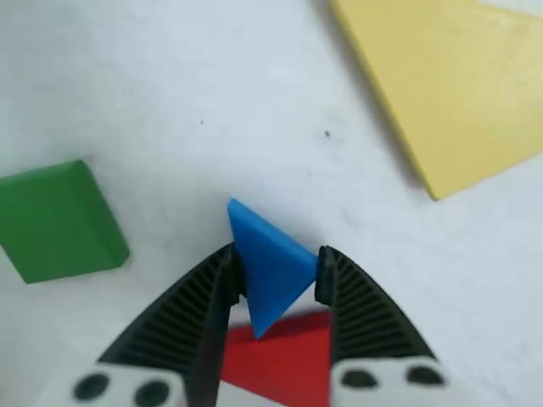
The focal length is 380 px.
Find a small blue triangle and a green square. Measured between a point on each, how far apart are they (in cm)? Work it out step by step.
Small blue triangle: pixel (271, 264), depth ≈ 11.6 cm
Green square: pixel (59, 222), depth ≈ 11.4 cm
Difference across the image ≈ 6.4 cm
Depth difference = 11.6 − 11.4 = 0.2 cm
Total distance = √(difference across the image² + depth difference²) = √(6.4² + 0.2²) = 6.4 cm
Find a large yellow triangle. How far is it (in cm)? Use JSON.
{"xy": [450, 85], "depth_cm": 9.5}
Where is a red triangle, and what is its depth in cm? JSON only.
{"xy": [280, 360], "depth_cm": 13.7}
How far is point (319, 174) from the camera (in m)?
0.113
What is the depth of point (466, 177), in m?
0.103
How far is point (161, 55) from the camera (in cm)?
10.0
